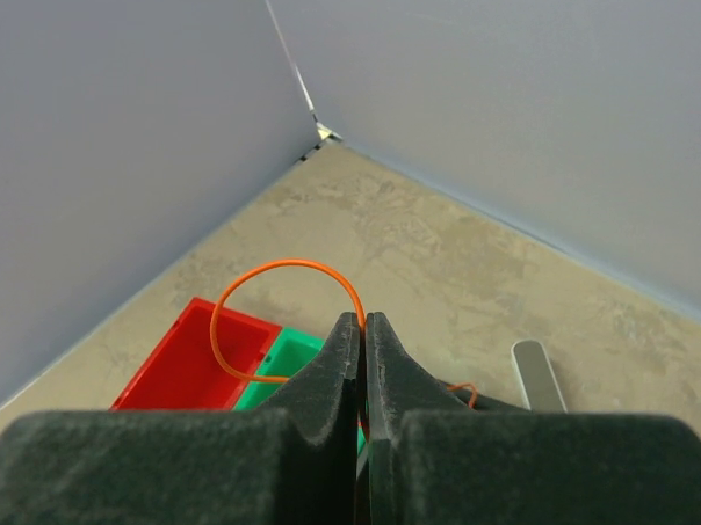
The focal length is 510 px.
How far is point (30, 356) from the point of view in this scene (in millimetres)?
668

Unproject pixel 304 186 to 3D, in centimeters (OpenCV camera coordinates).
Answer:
(-6.4, -10.8, 71.9)

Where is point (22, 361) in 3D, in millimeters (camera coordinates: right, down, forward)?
(-427, 129, 664)

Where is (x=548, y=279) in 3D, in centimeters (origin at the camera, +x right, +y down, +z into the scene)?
(20.4, 1.8, 51.2)

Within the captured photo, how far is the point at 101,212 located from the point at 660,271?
2.077 feet

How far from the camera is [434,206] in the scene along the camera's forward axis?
2.039 feet

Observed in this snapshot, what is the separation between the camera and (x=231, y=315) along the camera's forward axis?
0.496 m

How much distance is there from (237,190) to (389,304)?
336 mm

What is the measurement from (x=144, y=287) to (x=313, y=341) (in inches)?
15.03

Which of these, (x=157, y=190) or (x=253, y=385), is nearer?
(x=253, y=385)

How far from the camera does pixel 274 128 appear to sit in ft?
2.491

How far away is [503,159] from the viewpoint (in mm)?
512

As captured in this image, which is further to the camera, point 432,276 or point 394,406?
point 432,276

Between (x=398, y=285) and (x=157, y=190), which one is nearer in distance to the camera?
(x=398, y=285)

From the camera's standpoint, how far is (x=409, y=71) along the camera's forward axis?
0.533 metres

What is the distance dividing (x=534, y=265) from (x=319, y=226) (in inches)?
10.77

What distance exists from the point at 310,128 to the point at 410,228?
11.49 inches

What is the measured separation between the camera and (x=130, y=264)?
0.704 m

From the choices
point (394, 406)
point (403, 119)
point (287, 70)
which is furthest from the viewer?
point (287, 70)

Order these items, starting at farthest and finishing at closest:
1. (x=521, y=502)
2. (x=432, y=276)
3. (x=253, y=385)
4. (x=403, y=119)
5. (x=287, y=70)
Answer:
(x=287, y=70) → (x=403, y=119) → (x=432, y=276) → (x=253, y=385) → (x=521, y=502)

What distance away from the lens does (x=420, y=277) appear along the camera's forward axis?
0.561 m

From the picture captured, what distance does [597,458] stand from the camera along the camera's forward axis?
0.102 ft

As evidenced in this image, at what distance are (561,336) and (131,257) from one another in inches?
21.88
